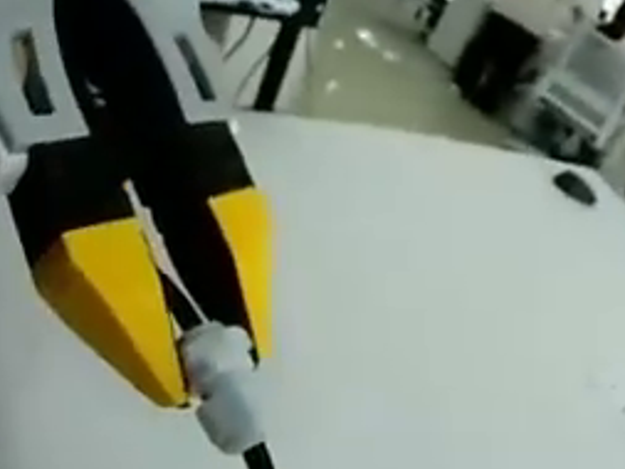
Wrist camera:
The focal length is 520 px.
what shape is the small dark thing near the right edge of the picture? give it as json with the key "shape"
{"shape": "oval"}
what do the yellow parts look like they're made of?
they look like they're made of plastic.
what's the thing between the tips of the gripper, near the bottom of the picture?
it's a light grey cable fitting with a black cable coming out of it.
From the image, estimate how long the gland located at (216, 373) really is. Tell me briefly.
3.0cm end to end.
